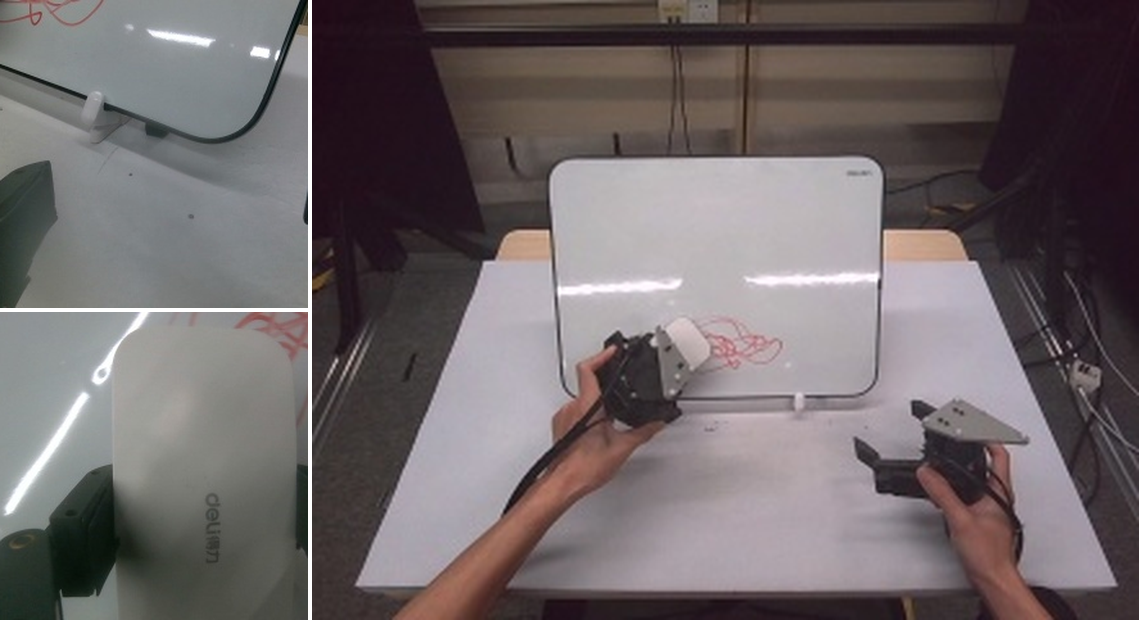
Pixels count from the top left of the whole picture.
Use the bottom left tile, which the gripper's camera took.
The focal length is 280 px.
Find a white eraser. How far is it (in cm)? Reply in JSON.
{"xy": [203, 471], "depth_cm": 8.7}
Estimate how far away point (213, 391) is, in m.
0.087
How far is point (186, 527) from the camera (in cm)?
8.7
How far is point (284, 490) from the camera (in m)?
0.089
